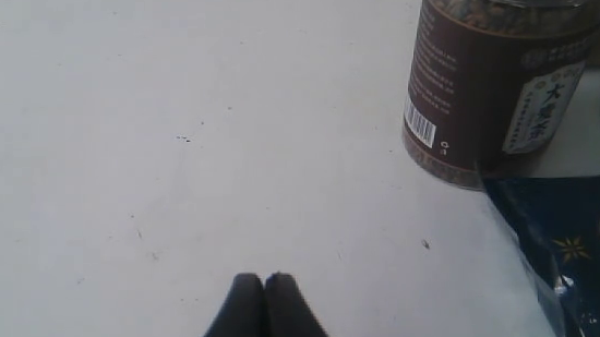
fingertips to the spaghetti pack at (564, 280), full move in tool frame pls Right: 11.8 centimetres, down: 4.2 centimetres, forward: 8.1 centimetres
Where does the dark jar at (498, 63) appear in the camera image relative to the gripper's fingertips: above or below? Above
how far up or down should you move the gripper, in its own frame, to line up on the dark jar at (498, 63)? Up: 3.6 centimetres
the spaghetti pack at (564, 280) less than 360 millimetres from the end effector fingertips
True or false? True
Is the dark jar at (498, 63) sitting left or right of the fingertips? Right
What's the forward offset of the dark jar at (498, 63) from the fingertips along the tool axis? 11.7 centimetres
